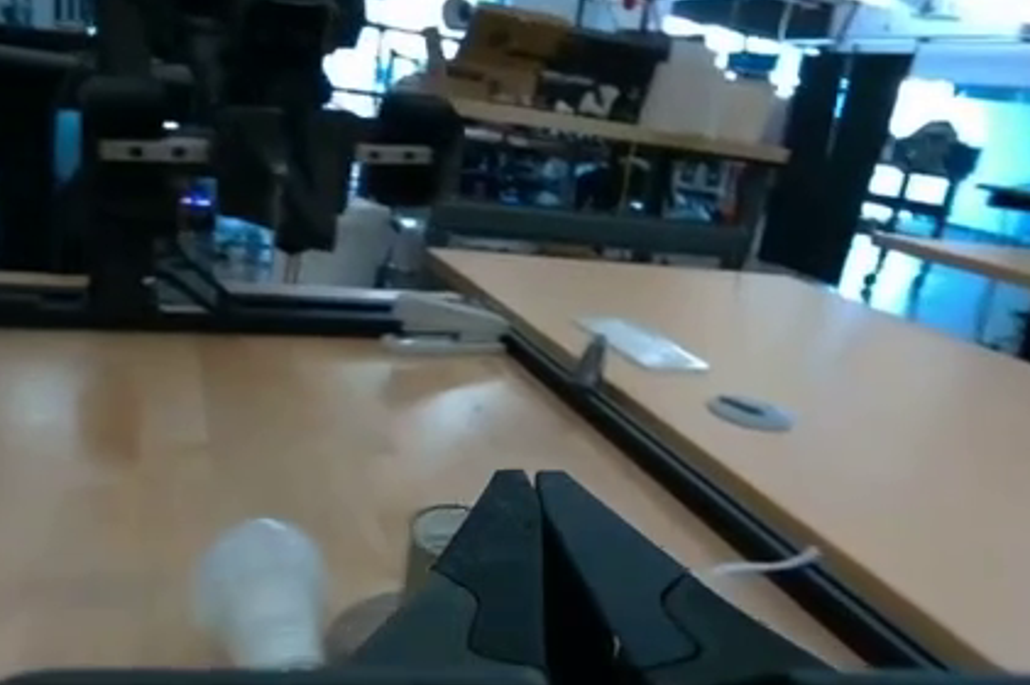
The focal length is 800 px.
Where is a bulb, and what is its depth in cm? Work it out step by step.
Pixel: (263, 568)
Edge pixels: (194, 594), (324, 594)
Span in pixels = 324 - 194 = 130 px
Real span: about 5.3 cm
Distance = focal length * real span / span in pixels = 800 * 5.3 / 130 = 32.6 cm
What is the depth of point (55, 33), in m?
1.050
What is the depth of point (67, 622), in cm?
34.4
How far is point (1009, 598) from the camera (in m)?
0.470
